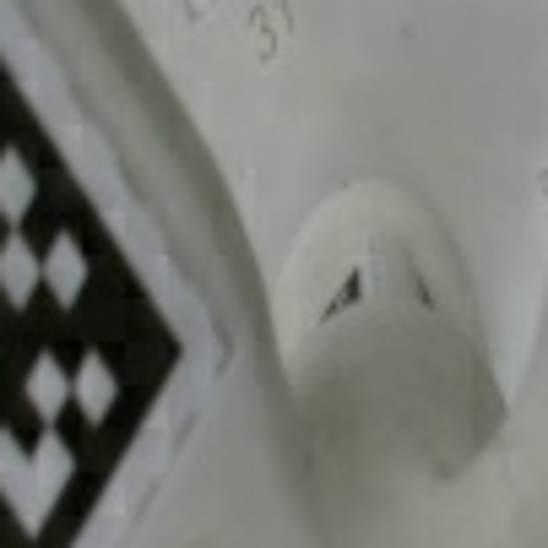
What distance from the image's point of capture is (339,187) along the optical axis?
0.558ft

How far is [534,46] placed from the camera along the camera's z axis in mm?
165

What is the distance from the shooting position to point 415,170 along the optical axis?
169 mm

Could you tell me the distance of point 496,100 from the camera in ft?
0.546

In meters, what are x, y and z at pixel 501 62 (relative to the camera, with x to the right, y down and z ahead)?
(0.044, -0.023, 0.166)

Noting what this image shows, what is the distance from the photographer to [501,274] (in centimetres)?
17.0

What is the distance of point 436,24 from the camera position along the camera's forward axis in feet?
0.542

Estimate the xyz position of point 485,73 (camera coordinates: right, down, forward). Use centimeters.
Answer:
(4.1, -2.2, 16.6)

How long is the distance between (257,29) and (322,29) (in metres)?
0.012

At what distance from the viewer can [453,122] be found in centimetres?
16.8

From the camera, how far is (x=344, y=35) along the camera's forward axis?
0.167m

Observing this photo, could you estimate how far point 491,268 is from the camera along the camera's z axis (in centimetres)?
17.1

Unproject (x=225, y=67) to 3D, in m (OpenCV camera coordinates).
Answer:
(-0.009, -0.022, 0.169)
